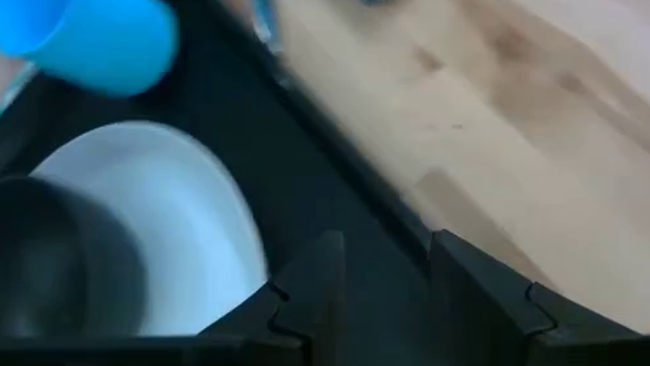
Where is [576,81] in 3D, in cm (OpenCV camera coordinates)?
(13.8, -5.6, 22.3)

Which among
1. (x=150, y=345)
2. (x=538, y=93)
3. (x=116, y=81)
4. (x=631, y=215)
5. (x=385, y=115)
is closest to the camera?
(x=150, y=345)

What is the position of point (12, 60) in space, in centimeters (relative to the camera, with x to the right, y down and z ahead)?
(-30.6, -12.0, 43.7)

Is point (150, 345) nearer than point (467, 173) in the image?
Yes

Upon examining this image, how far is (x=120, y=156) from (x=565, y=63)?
318 mm

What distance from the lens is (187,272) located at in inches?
11.91

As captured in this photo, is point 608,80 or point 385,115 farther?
point 385,115

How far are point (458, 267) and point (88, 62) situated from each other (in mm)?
289

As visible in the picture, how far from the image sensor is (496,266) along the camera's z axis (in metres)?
0.083

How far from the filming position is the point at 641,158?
0.204 m

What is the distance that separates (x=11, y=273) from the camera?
1.053 feet

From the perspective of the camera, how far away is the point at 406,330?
236 mm

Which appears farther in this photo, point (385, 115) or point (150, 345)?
point (385, 115)

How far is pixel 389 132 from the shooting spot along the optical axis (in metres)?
0.263

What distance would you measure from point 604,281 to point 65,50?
1.097 feet

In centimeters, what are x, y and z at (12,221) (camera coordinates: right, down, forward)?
(-21.3, 2.6, 30.5)

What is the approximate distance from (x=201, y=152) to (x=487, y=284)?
24.4cm

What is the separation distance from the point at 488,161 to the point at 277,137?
0.458 ft

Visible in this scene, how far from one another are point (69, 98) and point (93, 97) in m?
0.029

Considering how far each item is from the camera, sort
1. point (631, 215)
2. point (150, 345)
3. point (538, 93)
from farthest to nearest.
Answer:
point (538, 93) → point (631, 215) → point (150, 345)

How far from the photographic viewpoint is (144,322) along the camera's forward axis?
0.309 m

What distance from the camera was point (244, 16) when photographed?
0.326 metres

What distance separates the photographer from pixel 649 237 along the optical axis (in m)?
0.197
